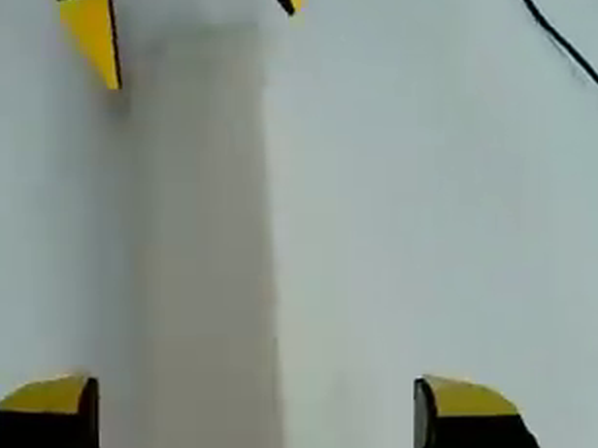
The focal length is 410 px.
Question: depth from camera for the spot at x=301, y=268
A rough figure will do. Say it as you would aloud.
Answer: nineteen centimetres

Question: Does the spot at x=550, y=365 appear closer to the camera than the spot at x=453, y=6 in this picture? (Y/N)
Answer: Y

Question: Where along the depth axis is the spot at x=129, y=130, counting from the camera? A rough figure will do. Say it as you would aloud.
Answer: nineteen centimetres

Question: what depth is the spot at x=420, y=22 at
A rough figure will do. Say it as you would aloud.
Answer: twenty-seven centimetres

